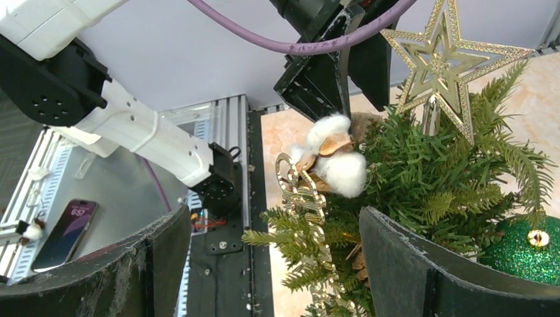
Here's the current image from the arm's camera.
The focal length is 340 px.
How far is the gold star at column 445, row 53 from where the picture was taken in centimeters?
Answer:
Approx. 18.4 cm
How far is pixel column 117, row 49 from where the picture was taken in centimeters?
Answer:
Approx. 72.7 cm
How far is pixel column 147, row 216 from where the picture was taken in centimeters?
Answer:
Approx. 69.0 cm
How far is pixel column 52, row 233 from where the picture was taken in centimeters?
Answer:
Approx. 70.4 cm
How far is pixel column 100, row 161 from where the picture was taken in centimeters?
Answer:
Approx. 81.0 cm
